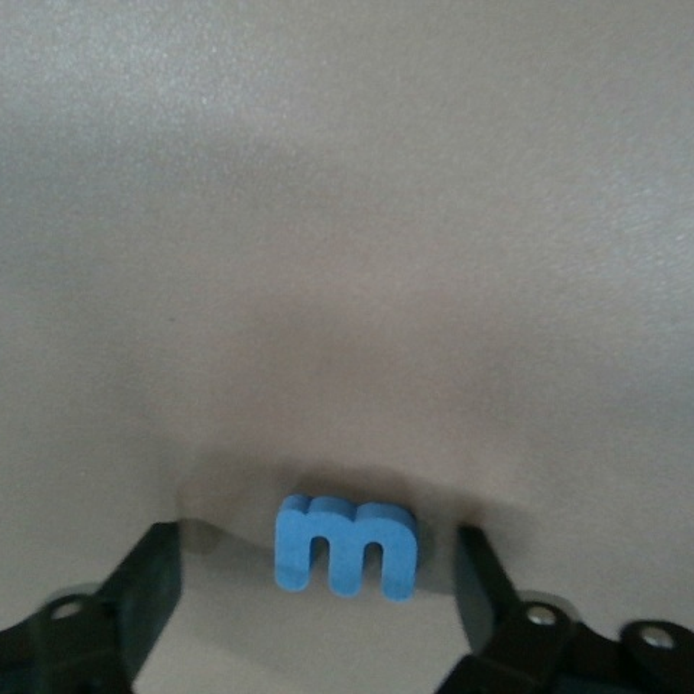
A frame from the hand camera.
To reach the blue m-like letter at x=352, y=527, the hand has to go right.
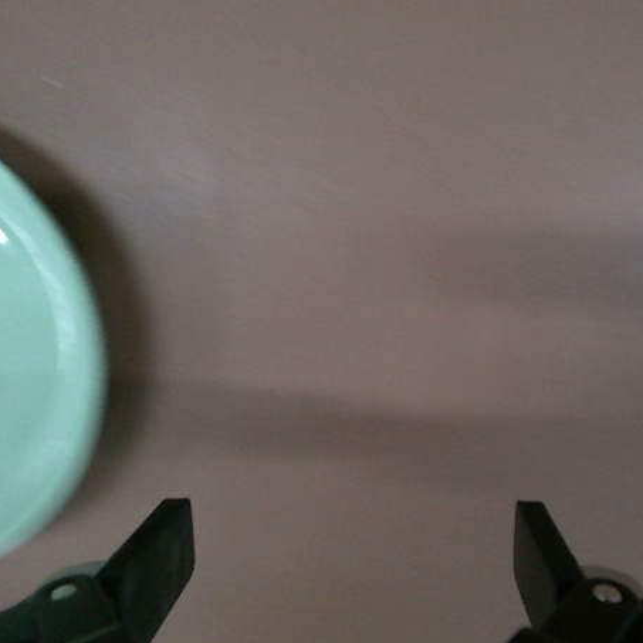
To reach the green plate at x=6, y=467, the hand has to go left.
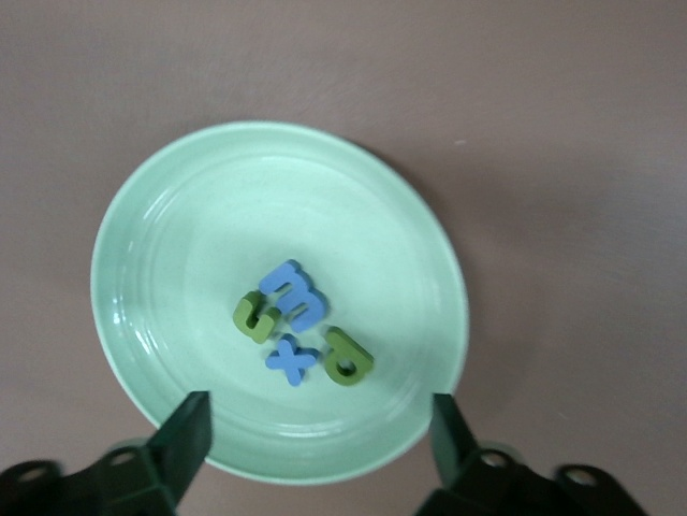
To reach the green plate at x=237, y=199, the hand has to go left.
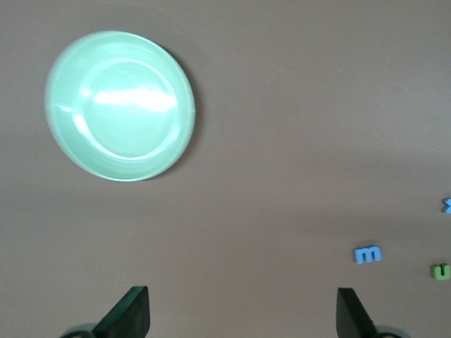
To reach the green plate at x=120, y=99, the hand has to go left.
